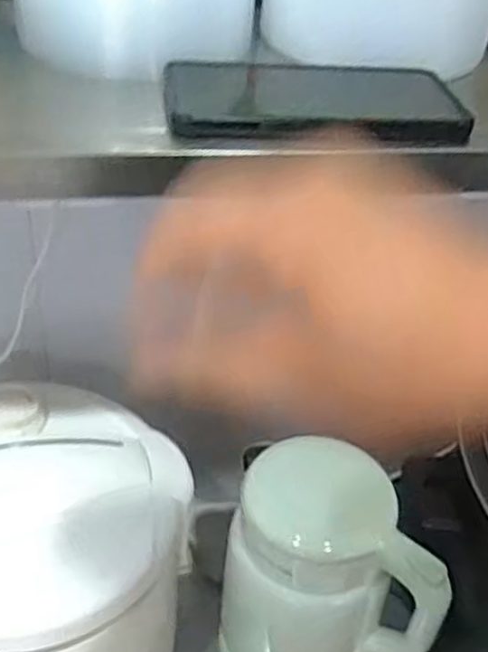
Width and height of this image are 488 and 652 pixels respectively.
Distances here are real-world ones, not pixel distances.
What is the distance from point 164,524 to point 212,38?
35.2 cm

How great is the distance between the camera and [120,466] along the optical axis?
58.3 centimetres

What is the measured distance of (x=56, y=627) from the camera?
1.686 feet

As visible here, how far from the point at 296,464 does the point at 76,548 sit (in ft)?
0.649

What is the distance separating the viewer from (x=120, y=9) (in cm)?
42.9

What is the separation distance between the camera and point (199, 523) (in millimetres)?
834

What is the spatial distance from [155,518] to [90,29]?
0.349 metres

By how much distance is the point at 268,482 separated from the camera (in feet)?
2.013

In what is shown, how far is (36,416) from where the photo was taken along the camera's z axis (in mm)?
614

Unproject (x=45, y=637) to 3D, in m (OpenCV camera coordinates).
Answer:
(-0.144, 0.225, 0.511)

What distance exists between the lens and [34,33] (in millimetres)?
435

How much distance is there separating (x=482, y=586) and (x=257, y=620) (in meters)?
0.224

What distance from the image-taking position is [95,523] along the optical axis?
0.545m

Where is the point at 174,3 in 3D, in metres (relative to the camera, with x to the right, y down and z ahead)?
(-0.041, -0.187, 0.432)

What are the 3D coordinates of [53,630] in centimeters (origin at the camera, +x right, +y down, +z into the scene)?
(-13.8, 22.2, 51.3)

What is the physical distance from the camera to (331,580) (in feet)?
1.980
